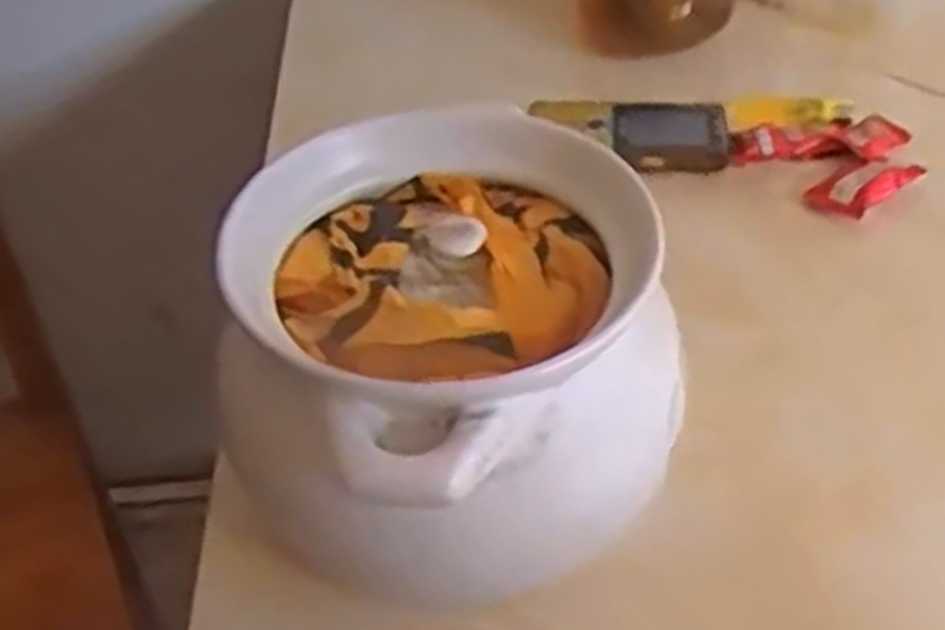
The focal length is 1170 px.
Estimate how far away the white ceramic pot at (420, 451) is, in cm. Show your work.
Endpoints: (452, 106), (452, 605)
Actual span ≈ 22.4 cm
Span in the image = 605 - 106 = 499 px
Distance from the camera = focal length × actual span / span in the image = 1170 × 22.4 / 499 = 52.5 cm
